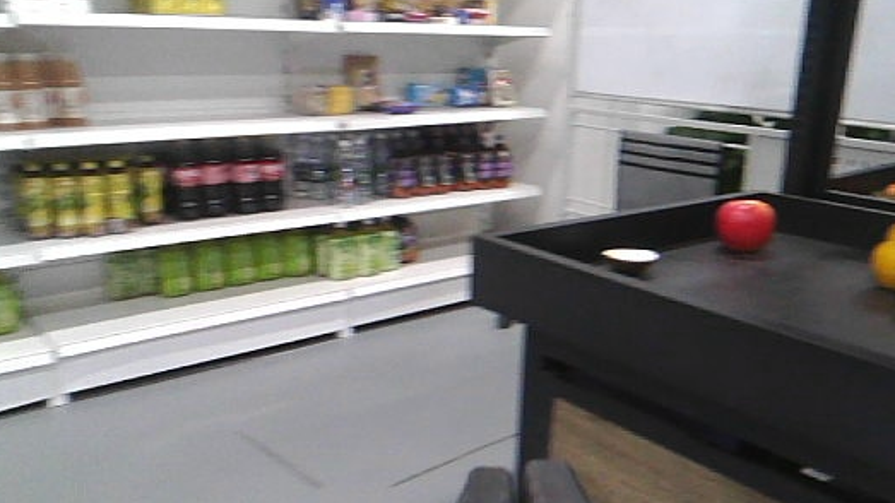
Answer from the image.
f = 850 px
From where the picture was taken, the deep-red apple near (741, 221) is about 4.6 feet away.
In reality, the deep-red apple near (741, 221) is 0.3 feet wide.
